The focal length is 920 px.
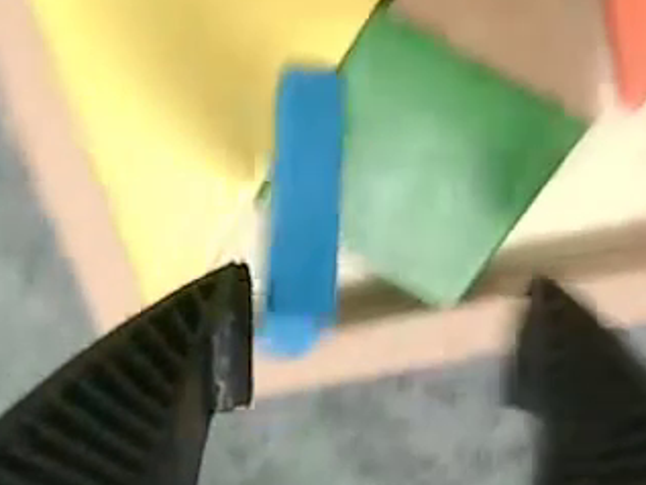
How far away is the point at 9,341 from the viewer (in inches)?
6.74

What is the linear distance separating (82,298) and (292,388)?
41 mm

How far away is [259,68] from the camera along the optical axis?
0.131 metres

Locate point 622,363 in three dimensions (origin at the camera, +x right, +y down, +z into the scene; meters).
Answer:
(0.034, 0.014, 0.107)

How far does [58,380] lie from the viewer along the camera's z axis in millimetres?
103

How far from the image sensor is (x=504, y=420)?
171 mm

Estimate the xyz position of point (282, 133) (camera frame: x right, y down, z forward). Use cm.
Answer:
(-0.6, -1.5, 12.6)

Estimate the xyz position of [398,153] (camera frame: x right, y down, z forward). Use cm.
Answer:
(1.1, -1.3, 13.5)

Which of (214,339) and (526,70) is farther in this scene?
(526,70)

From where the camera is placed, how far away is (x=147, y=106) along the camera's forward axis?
0.138m

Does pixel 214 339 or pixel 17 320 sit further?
pixel 17 320

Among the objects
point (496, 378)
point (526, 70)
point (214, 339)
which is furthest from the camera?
point (496, 378)

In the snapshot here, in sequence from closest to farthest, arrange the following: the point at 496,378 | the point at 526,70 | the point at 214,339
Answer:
the point at 214,339, the point at 526,70, the point at 496,378

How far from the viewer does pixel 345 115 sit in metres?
0.133

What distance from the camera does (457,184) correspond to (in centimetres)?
13.6

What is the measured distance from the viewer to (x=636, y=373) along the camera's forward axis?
0.106 metres

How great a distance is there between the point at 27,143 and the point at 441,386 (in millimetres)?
83

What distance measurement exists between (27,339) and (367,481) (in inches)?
2.71

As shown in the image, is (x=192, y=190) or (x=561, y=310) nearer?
(x=561, y=310)

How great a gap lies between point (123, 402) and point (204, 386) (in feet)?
0.046

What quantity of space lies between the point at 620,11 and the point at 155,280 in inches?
3.30

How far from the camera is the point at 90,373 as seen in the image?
4.12 inches

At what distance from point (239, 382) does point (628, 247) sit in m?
0.070
